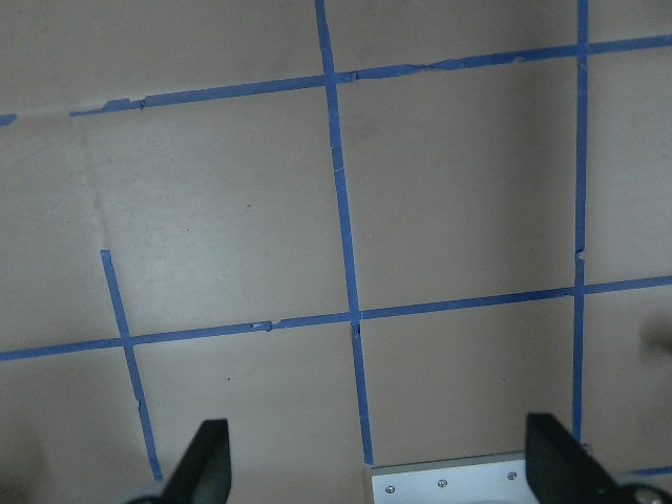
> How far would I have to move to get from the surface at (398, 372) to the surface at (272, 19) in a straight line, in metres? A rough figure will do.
approximately 0.38 m
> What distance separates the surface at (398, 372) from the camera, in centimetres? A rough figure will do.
approximately 54 cm
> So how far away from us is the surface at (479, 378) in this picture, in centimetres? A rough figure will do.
approximately 54 cm
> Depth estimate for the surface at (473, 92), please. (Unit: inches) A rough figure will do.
approximately 18 in
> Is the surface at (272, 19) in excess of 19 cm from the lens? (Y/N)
Y
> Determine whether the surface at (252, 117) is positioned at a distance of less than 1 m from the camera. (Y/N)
Y
